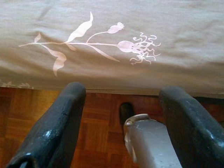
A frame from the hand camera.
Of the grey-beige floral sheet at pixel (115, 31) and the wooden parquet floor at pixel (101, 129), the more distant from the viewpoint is the wooden parquet floor.
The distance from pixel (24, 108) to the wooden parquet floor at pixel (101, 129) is 0.41 m.
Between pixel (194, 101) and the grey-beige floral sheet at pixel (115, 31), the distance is 0.20 m.
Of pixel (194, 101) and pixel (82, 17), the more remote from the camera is pixel (82, 17).
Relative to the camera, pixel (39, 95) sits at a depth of 0.71 m.
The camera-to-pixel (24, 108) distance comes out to 0.72 m.
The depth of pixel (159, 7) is 0.24 m.
